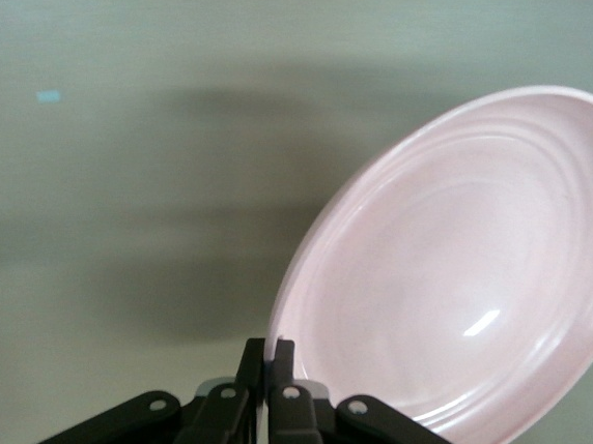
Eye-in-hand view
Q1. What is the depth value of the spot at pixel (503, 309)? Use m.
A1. approx. 0.21 metres

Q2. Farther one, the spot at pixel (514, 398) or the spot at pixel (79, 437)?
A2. the spot at pixel (514, 398)

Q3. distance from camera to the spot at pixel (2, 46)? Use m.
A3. approx. 0.23 metres

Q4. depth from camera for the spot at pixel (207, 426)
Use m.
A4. approx. 0.10 metres

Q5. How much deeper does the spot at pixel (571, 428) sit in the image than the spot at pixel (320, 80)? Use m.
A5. approx. 0.25 metres

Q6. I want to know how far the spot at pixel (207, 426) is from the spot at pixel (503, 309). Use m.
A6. approx. 0.18 metres

